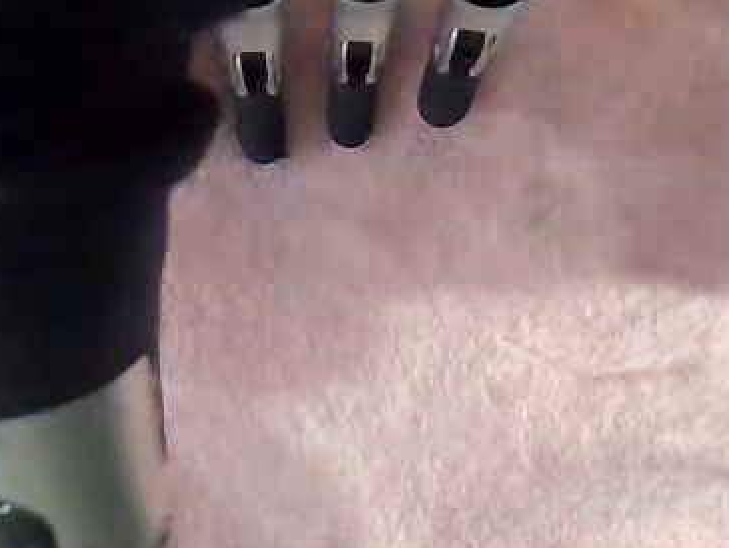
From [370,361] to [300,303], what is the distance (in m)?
0.028

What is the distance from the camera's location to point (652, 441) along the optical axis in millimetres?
199

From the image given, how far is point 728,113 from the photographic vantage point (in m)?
0.177

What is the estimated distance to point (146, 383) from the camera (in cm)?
6.2

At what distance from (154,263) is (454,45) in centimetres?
9.8

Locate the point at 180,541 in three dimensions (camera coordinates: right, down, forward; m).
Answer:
(-0.059, 0.086, 0.189)

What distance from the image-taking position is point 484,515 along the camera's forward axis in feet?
0.665

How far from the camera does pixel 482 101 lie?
0.162 m

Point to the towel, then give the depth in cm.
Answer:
[566, 293], 18.2 cm

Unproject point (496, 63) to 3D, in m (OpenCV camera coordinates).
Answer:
(0.033, -0.054, 0.161)

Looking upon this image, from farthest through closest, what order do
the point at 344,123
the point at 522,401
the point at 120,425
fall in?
the point at 522,401 → the point at 344,123 → the point at 120,425

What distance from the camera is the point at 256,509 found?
19.2 centimetres

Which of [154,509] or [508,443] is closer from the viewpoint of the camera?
[154,509]

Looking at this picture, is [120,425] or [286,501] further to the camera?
[286,501]

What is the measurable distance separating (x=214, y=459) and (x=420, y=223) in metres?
0.097

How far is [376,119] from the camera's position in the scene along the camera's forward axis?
0.160 meters

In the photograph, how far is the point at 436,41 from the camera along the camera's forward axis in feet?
0.469

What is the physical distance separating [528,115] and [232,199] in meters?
0.081
